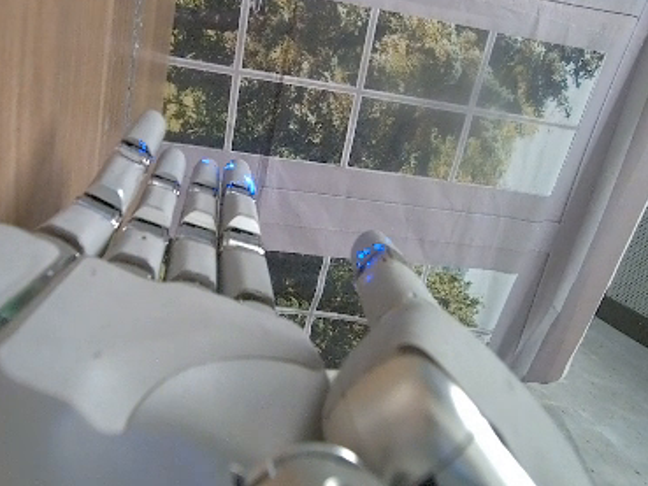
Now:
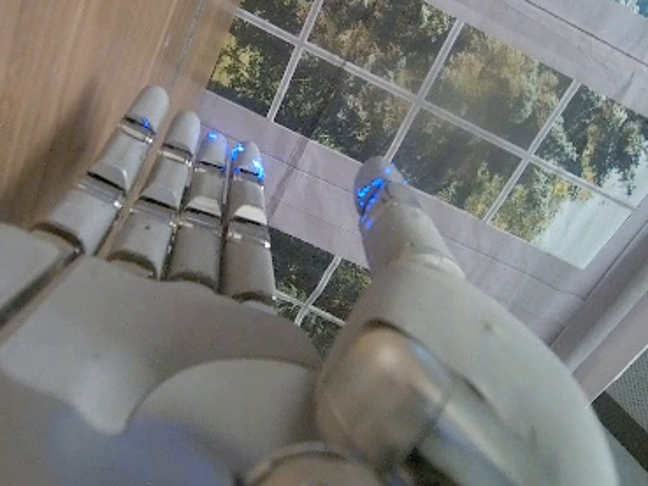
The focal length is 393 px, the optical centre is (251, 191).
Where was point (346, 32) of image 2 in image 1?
[276, 49]
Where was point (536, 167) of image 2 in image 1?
[481, 118]
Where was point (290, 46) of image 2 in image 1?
[228, 77]
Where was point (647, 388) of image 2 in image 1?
[642, 280]
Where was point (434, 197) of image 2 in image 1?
[399, 173]
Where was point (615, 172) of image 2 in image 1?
[550, 101]
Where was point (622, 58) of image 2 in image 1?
[525, 0]
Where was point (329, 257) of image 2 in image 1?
[318, 259]
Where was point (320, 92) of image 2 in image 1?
[267, 110]
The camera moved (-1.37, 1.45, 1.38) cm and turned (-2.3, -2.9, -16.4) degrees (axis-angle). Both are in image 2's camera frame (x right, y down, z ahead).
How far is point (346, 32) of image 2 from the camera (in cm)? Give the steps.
Match in image 1: (276, 49)
Lens distortion: small, but non-square pixels can throw off triangulation
Depth by eye: about 57.2 cm
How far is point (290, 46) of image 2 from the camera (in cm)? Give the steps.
Match in image 1: (228, 77)
Lens distortion: small, but non-square pixels can throw off triangulation
Depth by eye: about 58.0 cm
